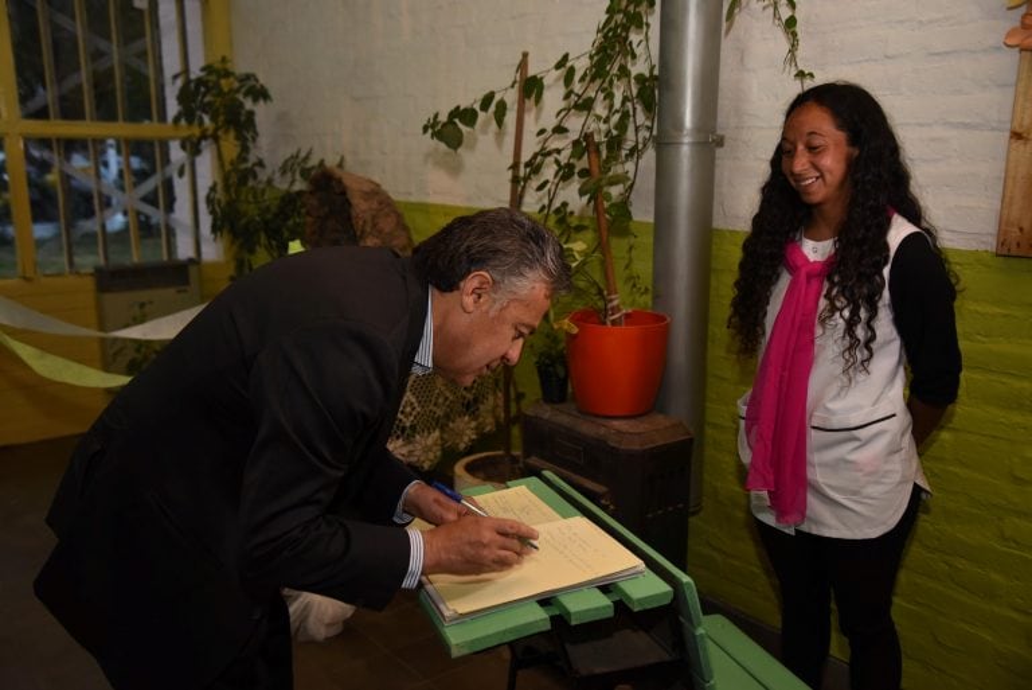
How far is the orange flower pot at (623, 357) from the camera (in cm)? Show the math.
Edges: (629, 311), (629, 417)
Physical size ≈ 28.6 cm
Size in pixels = 417 - 311 = 106 px
Focal length ≈ 880 px
Depth = focal length · physical size / size in pixels = 880 · 28.6 / 106 = 237.4 cm
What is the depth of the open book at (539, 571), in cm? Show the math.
Edges: (435, 606), (637, 556)
Physical size ≈ 30.8 cm
Size in pixels = √((637 - 435)² + (606 - 556)²) = 208 px
Depth = focal length · physical size / size in pixels = 880 · 30.8 / 208 = 130.3 cm
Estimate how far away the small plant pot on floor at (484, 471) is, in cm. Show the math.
Edges: (453, 473), (523, 467)
Physical size ≈ 24.3 cm
Size in pixels = √((523 - 453)² + (473 - 467)²) = 70 px
Depth = focal length · physical size / size in pixels = 880 · 24.3 / 70 = 305.5 cm
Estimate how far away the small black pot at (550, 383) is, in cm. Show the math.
Edges: (552, 364), (552, 404)
Physical size ≈ 11.8 cm
Size in pixels = 404 - 364 = 40 px
Depth = focal length · physical size / size in pixels = 880 · 11.8 / 40 = 259.6 cm
